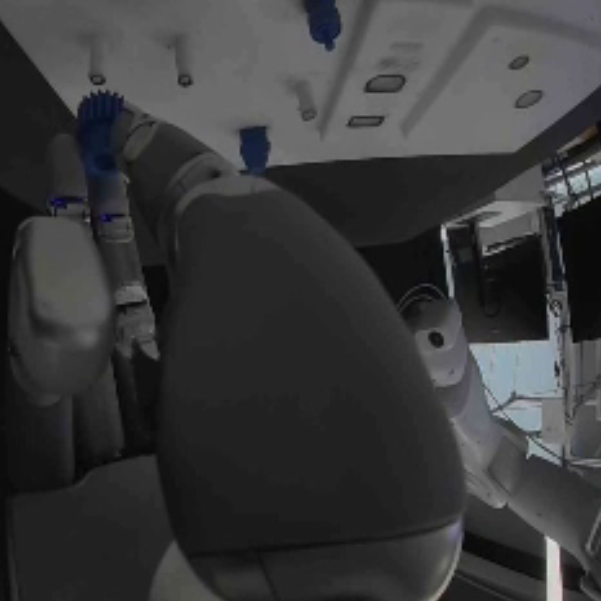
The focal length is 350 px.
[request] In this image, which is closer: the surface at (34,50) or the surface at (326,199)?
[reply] surface at (34,50)
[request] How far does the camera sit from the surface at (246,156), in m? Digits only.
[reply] 0.220
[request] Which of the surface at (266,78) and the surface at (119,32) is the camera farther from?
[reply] surface at (266,78)
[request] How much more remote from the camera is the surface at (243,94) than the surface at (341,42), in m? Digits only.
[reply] 0.028
